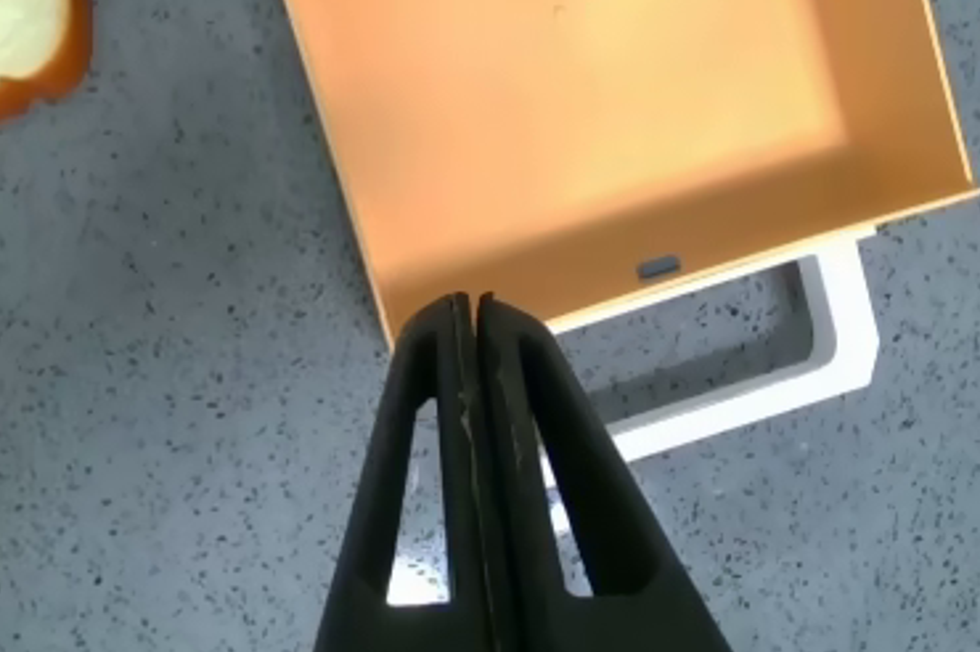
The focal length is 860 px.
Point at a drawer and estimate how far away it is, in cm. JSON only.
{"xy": [599, 75], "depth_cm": 31.8}
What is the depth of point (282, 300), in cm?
32.4
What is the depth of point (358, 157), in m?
0.317
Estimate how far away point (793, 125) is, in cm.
32.1
